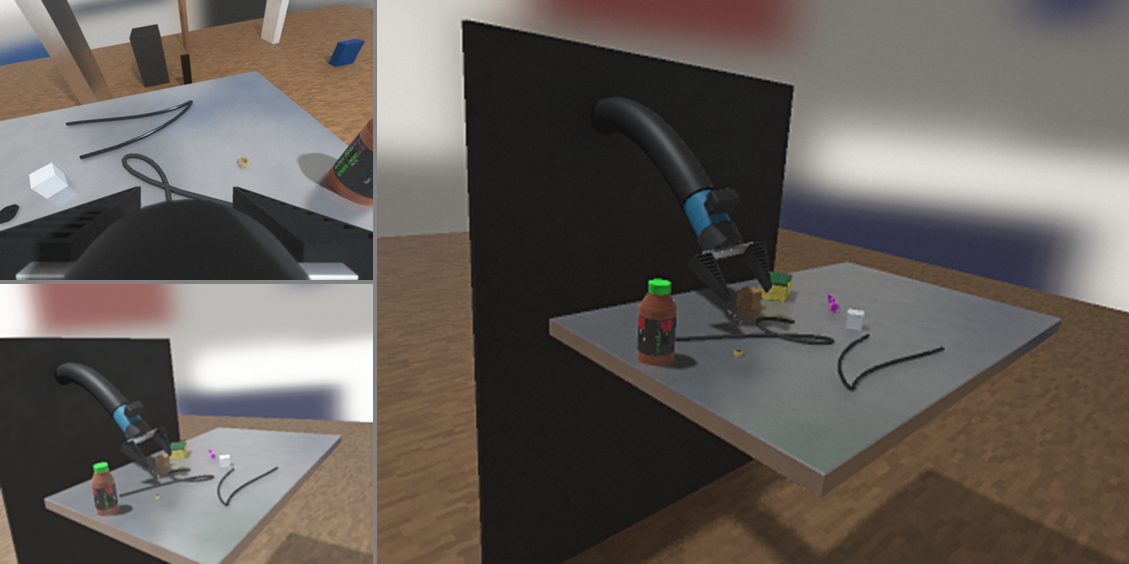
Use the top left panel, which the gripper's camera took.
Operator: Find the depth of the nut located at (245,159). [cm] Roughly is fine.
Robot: About 24 cm from the camera.
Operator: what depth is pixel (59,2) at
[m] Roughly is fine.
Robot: Looks like 1.32 m.
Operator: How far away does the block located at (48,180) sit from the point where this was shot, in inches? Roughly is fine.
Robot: 9 in, roughly.
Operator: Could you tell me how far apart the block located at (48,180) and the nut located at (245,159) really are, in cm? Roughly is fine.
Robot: They're about 27 cm apart.
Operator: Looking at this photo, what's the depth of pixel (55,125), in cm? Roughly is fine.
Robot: I'd say 36 cm.
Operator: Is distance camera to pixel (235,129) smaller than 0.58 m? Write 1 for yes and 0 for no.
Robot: 1
